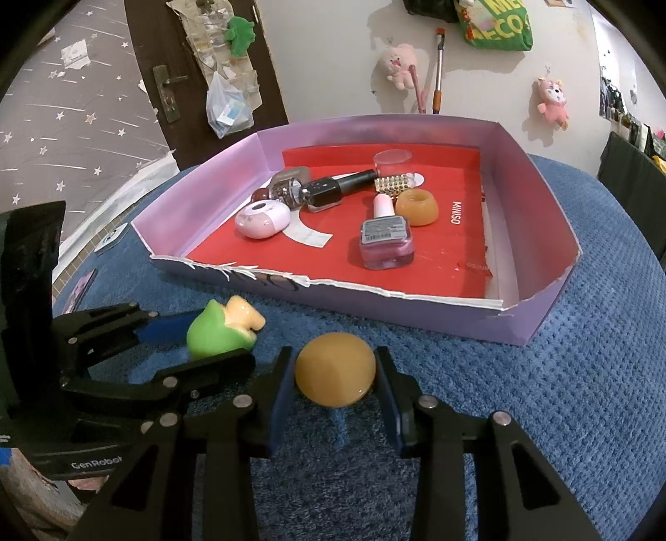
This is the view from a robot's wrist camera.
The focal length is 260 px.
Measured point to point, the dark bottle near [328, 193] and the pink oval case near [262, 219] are 6.7 cm apart.
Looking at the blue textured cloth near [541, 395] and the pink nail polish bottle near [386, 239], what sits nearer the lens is the blue textured cloth.
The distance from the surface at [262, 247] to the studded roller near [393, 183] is 12.7 cm.
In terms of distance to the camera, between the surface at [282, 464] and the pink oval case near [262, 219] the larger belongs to the pink oval case near [262, 219].
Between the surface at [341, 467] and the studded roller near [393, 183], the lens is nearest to the surface at [341, 467].
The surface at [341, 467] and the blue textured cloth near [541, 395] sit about 10.5 cm from each other.
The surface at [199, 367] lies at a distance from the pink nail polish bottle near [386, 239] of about 12.7 cm.
